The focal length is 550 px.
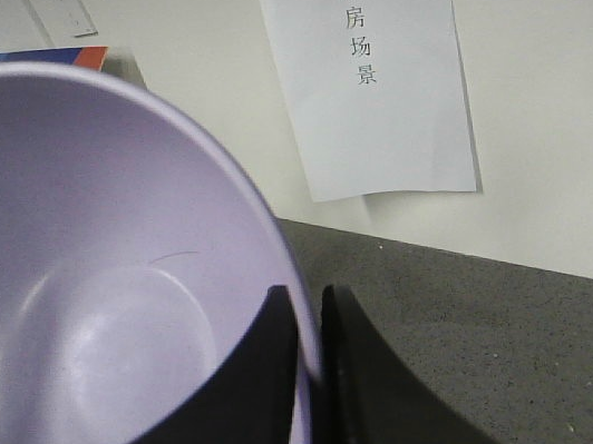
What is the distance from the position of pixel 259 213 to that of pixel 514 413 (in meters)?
0.50

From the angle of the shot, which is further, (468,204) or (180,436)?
(468,204)

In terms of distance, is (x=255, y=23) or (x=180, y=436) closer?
(x=180, y=436)

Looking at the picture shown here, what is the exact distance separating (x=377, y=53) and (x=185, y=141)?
507mm

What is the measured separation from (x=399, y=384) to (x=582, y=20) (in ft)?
1.61

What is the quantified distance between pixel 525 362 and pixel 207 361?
0.49m

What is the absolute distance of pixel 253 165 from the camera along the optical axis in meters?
0.91

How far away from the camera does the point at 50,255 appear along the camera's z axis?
169 mm

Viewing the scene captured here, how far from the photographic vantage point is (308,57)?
0.63 m

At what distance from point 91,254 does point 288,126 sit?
64.8 cm

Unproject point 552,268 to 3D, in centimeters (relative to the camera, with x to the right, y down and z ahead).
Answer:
(30.3, 5.5, 65.3)

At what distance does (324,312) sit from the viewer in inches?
4.07

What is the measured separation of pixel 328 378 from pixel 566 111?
516 mm

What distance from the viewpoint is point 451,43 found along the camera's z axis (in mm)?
550

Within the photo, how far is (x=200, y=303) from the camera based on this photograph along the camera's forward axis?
0.547 ft

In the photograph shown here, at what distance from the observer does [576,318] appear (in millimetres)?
589

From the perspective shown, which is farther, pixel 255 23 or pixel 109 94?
pixel 255 23

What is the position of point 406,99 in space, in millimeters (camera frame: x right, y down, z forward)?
(125, -139, 617)

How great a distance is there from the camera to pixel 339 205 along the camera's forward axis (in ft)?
2.75

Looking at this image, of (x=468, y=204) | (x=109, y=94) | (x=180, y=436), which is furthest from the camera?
(x=468, y=204)

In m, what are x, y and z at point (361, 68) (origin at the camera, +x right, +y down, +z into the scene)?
(0.075, -0.175, 0.616)

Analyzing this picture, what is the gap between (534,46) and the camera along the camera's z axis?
505 mm

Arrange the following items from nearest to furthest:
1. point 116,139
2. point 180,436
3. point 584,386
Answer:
point 180,436 → point 116,139 → point 584,386
